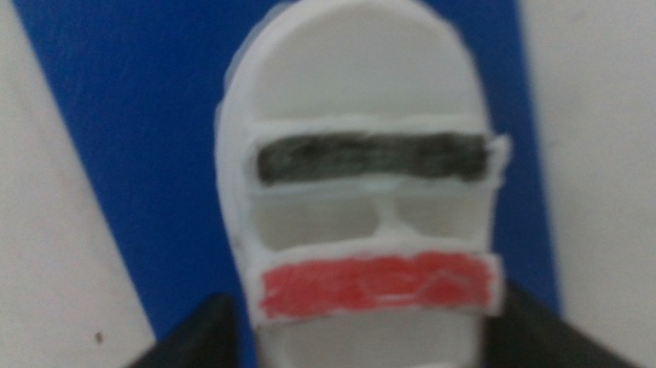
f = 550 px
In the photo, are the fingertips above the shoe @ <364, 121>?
No.
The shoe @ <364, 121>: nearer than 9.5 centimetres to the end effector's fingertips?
Yes.
